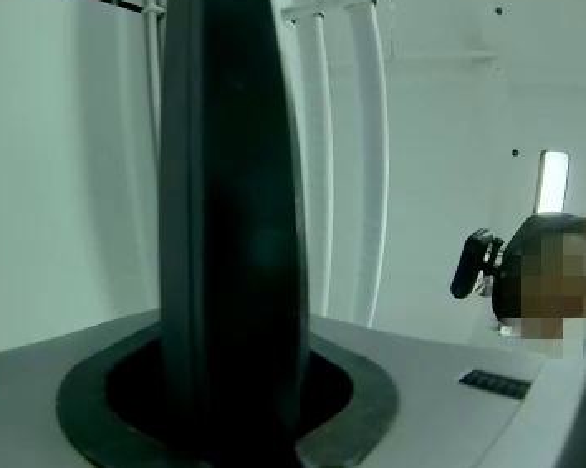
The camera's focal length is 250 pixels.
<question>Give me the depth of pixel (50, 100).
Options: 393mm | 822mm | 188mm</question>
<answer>393mm</answer>
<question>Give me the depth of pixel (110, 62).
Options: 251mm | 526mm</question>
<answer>526mm</answer>
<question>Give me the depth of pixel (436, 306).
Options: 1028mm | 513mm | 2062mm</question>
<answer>2062mm</answer>
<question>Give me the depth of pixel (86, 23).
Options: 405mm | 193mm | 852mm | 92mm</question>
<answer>405mm</answer>
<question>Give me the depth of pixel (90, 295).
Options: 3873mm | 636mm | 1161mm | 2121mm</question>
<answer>636mm</answer>
